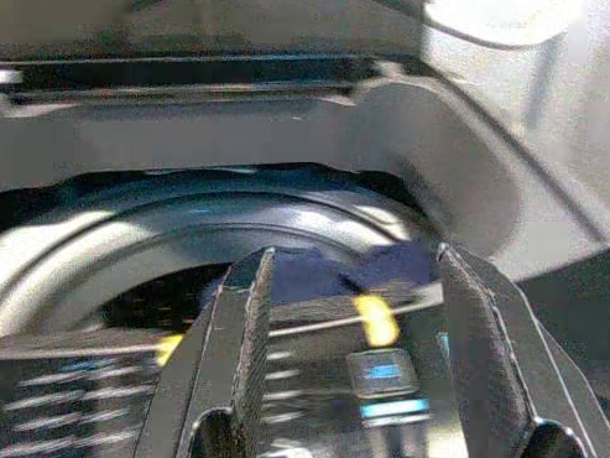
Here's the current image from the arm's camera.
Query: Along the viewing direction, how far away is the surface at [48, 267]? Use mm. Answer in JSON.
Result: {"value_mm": 467}
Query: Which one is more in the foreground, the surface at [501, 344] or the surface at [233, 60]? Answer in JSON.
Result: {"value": "surface at [501, 344]"}
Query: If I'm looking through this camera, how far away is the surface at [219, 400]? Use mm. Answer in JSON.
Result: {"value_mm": 70}
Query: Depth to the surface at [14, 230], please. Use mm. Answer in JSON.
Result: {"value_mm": 456}
